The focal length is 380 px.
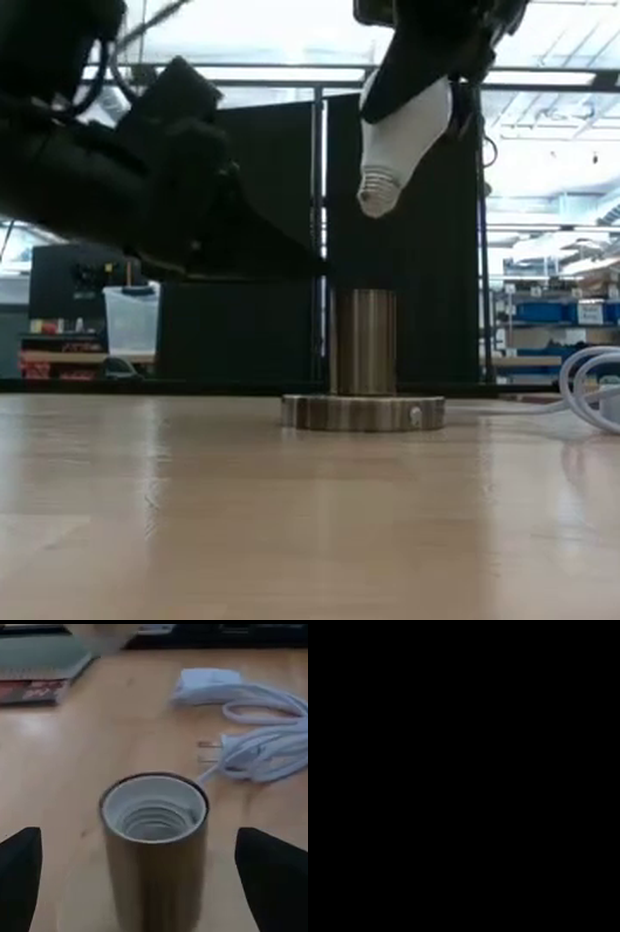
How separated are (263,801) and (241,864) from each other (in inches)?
6.62

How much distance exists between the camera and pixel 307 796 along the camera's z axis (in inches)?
10.66

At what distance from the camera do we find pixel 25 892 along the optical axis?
0.284 ft

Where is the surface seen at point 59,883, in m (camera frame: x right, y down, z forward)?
(-0.055, 0.060, 0.211)

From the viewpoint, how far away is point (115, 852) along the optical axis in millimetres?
149

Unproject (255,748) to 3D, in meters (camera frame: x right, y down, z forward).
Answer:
(0.072, -0.021, 0.285)

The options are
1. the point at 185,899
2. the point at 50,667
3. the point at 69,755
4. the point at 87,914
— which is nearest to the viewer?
the point at 185,899

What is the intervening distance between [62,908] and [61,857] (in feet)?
0.127

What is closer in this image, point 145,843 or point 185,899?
point 145,843

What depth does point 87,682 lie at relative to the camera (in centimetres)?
43.9

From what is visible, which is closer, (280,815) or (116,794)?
(116,794)

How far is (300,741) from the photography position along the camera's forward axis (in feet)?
0.980

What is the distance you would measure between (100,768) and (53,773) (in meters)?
0.038

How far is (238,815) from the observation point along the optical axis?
256 millimetres

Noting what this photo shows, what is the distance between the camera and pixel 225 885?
197 millimetres

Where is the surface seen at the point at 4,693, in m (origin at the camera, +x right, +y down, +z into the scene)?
(-0.169, -0.095, 0.408)

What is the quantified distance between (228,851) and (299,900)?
0.491 ft

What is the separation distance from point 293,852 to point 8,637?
1.883 feet

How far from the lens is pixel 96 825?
0.247 meters

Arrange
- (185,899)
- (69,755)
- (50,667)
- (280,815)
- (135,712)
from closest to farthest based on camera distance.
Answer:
(185,899) → (280,815) → (69,755) → (135,712) → (50,667)

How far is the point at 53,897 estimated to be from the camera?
0.204m

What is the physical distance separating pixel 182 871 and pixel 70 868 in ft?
0.308

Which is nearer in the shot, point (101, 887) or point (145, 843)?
point (145, 843)
